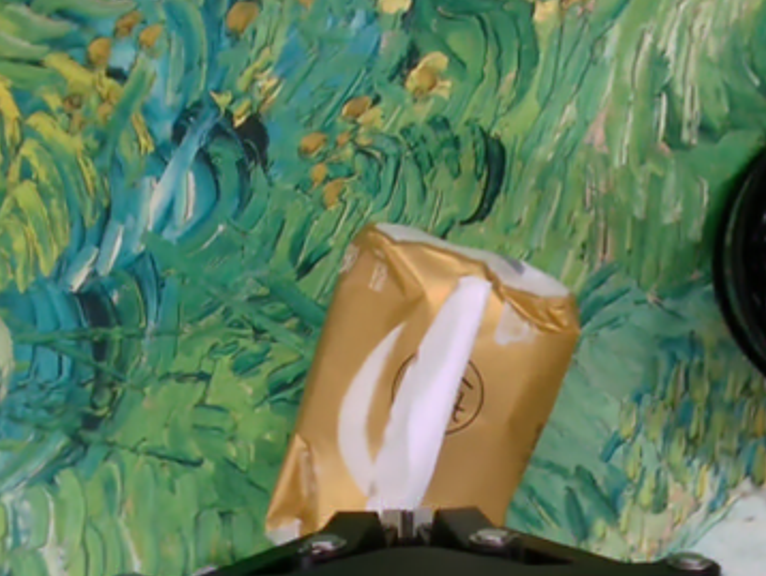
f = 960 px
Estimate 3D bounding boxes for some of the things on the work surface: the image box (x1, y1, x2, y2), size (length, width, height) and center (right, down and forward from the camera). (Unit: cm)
1. gold soap package: [265, 225, 580, 542]; [13.1, 9.6, 9.7]; [1.6, 4.7, 37.9] cm

